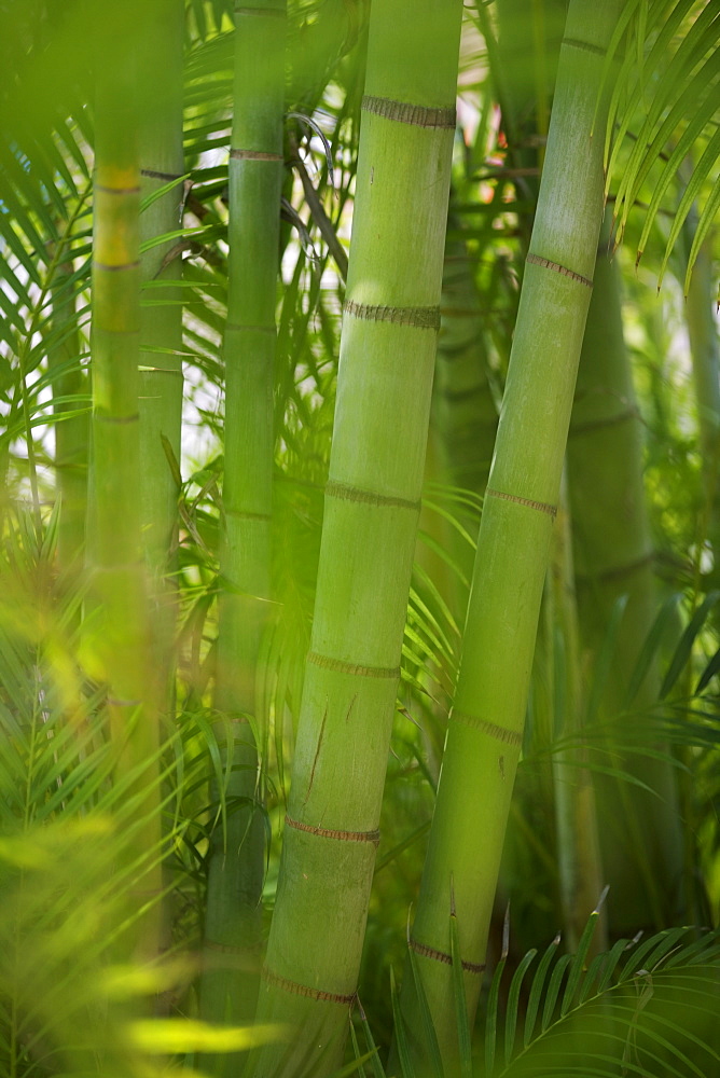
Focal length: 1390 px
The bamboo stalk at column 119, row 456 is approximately 4 cm in width.
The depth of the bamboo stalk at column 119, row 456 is 112 cm.
